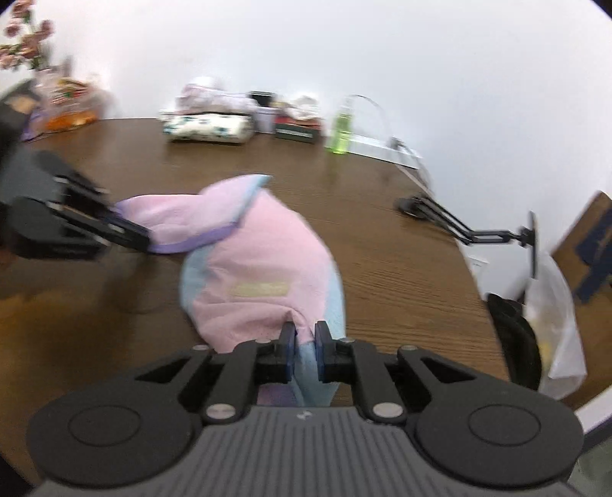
Query: Give a pixel on a dark box, and its distance along the optical axis in meters.
Result: <298, 132>, 0.611 m
Query: What's the depth of the spot at pixel <184, 287> in this frame, in meters?
Result: 0.238 m.
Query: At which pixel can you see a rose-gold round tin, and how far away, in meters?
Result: This image doesn't seem to have a rose-gold round tin in it.
